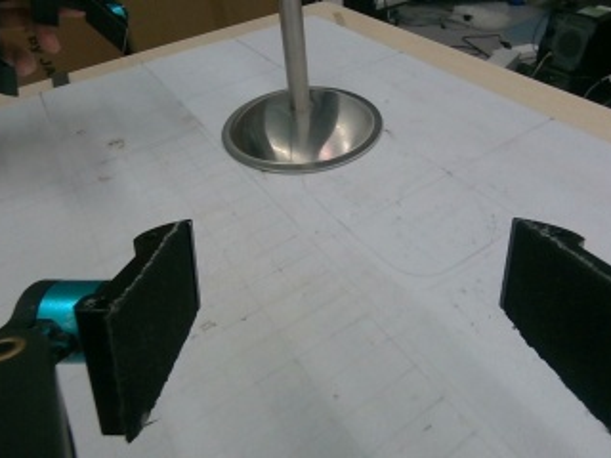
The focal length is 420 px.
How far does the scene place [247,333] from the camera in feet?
0.763

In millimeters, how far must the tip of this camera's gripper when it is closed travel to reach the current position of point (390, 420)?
120

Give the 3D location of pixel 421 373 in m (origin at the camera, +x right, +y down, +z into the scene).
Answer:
(0.058, 0.073, 0.209)

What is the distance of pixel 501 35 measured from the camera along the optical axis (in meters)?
2.114

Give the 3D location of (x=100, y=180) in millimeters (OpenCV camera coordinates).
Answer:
(-173, -41, 350)

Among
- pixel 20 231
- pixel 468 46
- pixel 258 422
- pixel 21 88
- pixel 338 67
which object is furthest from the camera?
pixel 468 46

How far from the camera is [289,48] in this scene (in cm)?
33.3

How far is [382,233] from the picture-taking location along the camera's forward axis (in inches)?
11.01

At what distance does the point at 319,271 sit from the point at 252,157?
0.446 feet

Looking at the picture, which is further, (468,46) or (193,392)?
(468,46)

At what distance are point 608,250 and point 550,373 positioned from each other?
102 mm

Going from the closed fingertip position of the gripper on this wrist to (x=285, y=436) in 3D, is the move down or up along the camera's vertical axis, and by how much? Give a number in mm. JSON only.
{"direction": "down", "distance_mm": 90}

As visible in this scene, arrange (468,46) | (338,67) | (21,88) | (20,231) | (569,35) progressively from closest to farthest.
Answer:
(20,231)
(338,67)
(21,88)
(569,35)
(468,46)

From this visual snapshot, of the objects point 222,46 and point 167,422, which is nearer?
point 167,422

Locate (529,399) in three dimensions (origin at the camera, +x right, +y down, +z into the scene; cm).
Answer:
(10.6, 8.1, 19.5)

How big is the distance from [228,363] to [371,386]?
2.97 inches

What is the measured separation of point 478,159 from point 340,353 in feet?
0.666

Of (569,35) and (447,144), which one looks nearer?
(447,144)

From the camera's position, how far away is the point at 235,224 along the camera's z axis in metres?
0.297

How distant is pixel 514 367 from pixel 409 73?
0.340 m

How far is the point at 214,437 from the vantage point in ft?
0.635

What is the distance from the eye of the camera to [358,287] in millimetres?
250

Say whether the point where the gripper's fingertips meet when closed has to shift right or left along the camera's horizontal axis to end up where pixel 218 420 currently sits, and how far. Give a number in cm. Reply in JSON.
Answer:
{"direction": "left", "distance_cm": 5.1}

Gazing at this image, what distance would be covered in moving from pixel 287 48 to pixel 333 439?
0.283m

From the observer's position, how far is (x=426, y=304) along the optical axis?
23.7 cm

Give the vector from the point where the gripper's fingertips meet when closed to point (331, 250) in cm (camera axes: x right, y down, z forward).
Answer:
(0.8, 0.8, 16.0)

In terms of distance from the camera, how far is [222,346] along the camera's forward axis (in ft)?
0.748
